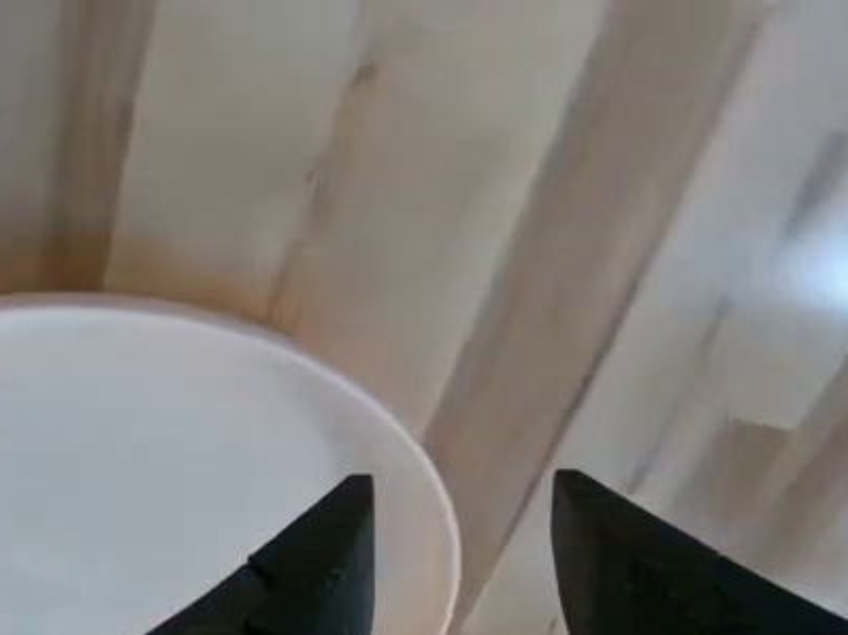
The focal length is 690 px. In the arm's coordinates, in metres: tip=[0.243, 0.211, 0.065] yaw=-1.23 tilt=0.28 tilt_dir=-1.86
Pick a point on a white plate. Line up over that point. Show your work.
White plate: pixel (7, 471)
Where the gripper would land: (375, 313)
Gap right in the image ≈ -0.093 m
Gap up in the image ≈ -0.031 m
Image right, in the arm's axes = (cos(yaw), sin(yaw)) = (cos(-1.23), sin(-1.23)) = (0.334, -0.942)
Image up, in the arm's axes = (-sin(yaw), cos(yaw)) = (0.942, 0.334)
Move = gap right × image right + gap up × image up = -0.093 × (0.334, -0.942) + (-0.031) × (0.942, 0.334) = (-0.060, 0.077) m
New position = tip + move = (0.243, 0.211) + (-0.060, 0.077) = (0.183, 0.288) m
Distance to move = √((-0.060)² + 0.077²) = 0.098 m
Lined up already (within 0.02 m)? 0.098 ≥ 0.02, so no
